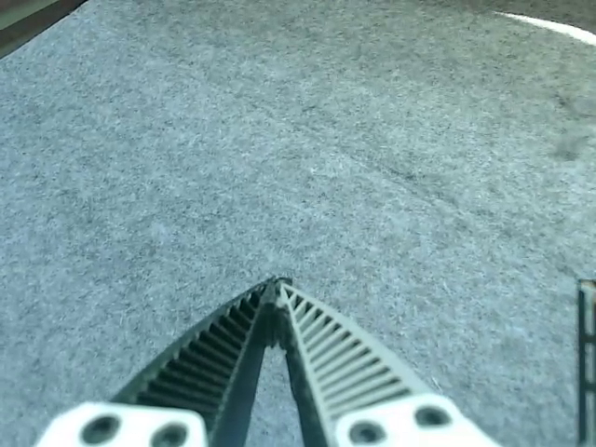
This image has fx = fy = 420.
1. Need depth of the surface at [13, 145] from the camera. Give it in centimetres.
29.9
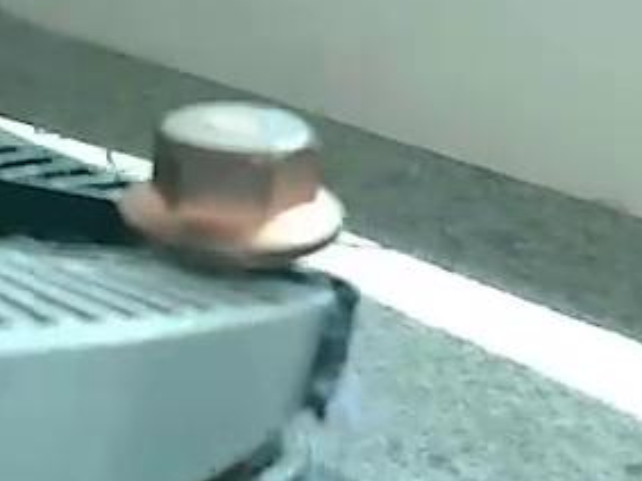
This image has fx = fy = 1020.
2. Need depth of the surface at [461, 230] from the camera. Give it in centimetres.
45.3
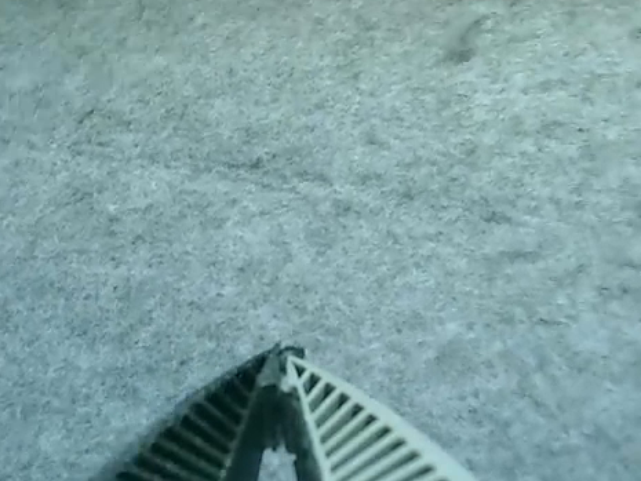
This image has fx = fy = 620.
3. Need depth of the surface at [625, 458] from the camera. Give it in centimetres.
17.0
